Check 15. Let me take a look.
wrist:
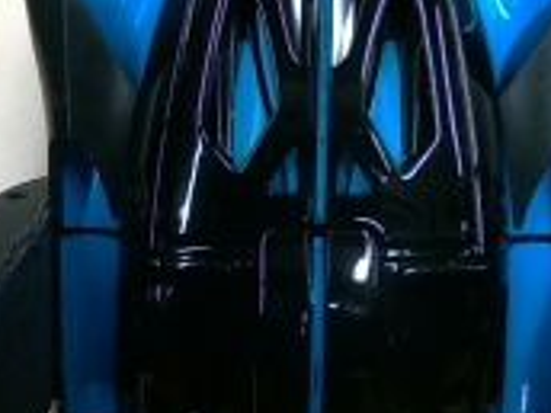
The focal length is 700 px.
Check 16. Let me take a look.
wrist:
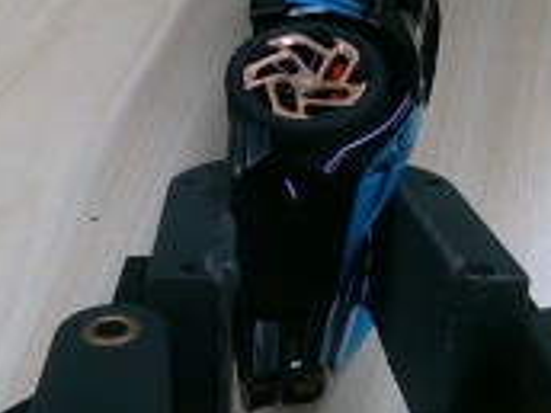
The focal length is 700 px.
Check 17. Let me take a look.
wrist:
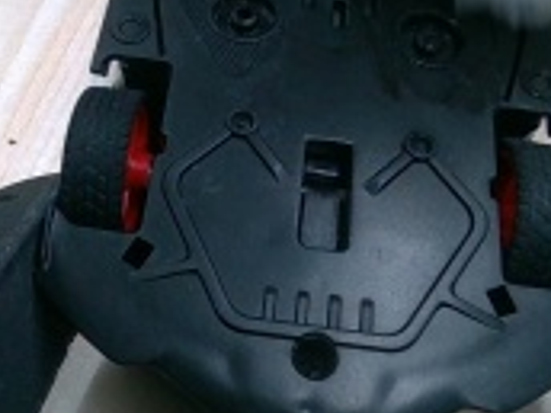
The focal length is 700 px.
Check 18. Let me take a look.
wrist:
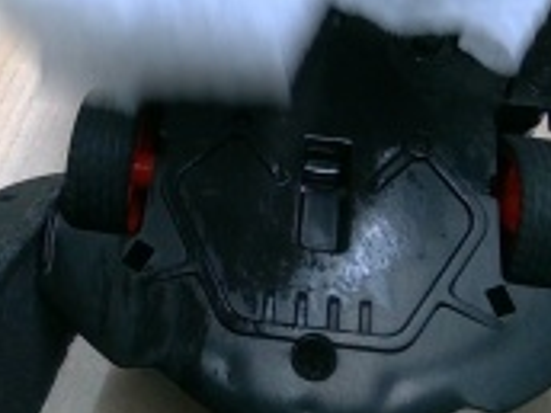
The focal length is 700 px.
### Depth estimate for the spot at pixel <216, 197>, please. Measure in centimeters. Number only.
7.9

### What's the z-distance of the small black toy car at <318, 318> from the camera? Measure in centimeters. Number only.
7.4

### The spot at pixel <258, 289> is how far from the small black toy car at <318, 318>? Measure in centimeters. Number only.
0.7

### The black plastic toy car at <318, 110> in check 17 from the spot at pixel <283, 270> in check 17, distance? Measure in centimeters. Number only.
2.1

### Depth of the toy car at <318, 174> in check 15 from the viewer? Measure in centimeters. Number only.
7.2

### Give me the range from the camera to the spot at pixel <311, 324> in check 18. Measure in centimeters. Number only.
7.4

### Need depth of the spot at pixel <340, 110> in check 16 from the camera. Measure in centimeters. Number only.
7.5

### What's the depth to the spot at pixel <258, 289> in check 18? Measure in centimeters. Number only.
7.5

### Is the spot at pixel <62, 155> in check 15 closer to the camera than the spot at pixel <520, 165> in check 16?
yes

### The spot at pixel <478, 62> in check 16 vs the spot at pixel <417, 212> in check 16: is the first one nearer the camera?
no

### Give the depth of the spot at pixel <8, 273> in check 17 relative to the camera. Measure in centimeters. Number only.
7.0

